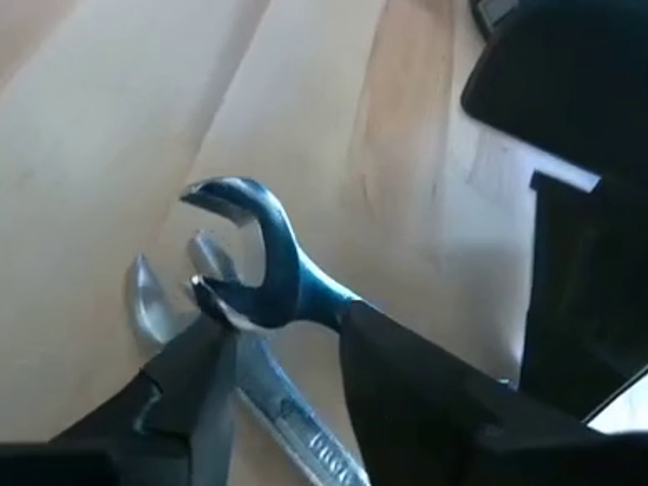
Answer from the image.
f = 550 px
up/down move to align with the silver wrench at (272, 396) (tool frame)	Down: 1.9 cm
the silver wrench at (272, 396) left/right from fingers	Left: 0.6 cm
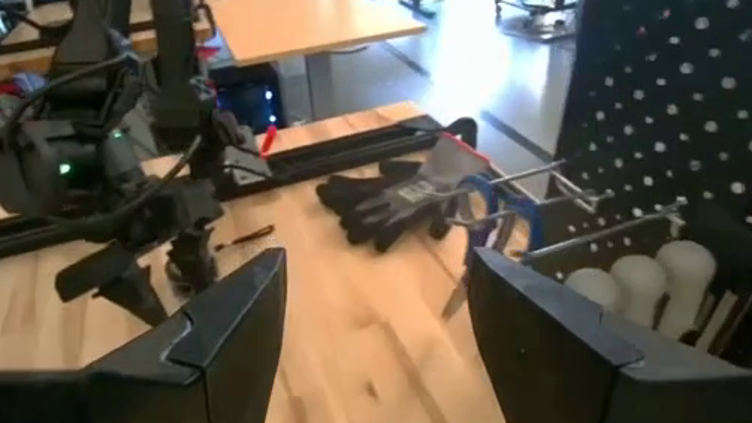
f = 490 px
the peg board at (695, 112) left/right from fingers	Right: 18.9 cm
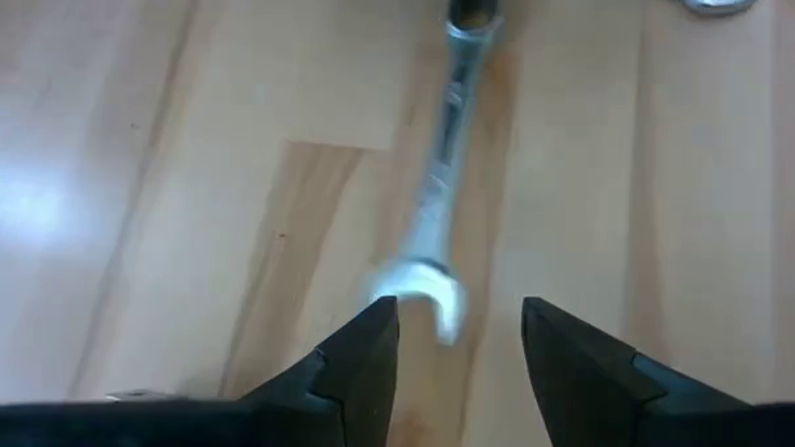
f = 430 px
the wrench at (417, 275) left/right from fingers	Left: 1.2 cm
